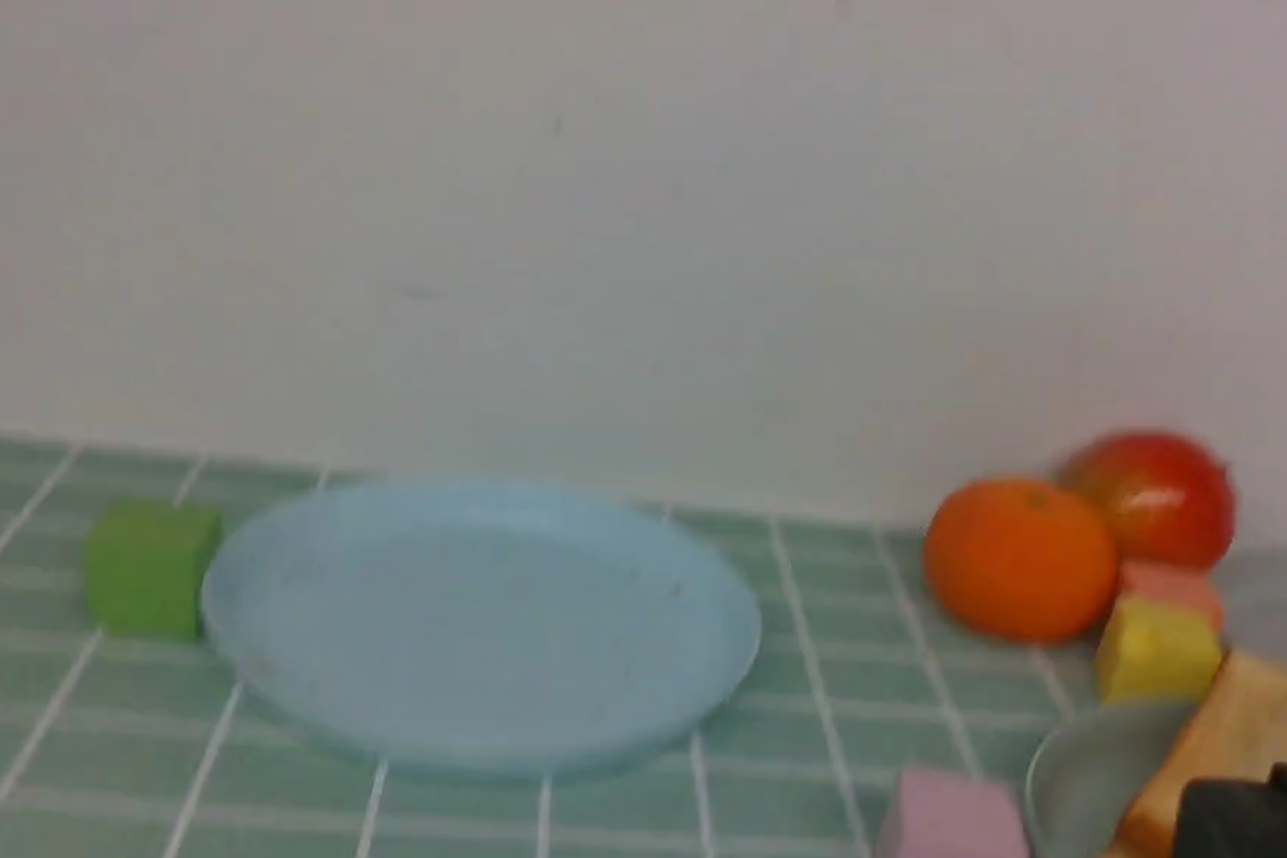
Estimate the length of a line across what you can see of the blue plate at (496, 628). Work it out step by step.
Physical span: about 18.1 cm
Edges: (206, 622), (759, 635)
Apparent span = sqrt((759 - 206)^2 + (635 - 622)^2) = 553 px
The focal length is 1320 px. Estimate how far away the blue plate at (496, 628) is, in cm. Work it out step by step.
Distance = focal length * physical span / apparent span = 1320 * 18.1 / 553 = 43.2 cm
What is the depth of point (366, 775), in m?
0.385
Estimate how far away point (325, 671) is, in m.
0.421
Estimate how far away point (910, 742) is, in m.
0.450
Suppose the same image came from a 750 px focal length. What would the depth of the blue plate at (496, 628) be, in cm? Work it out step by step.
Distance = focal length * physical span / apparent span = 750 * 18.1 / 553 = 24.5 cm
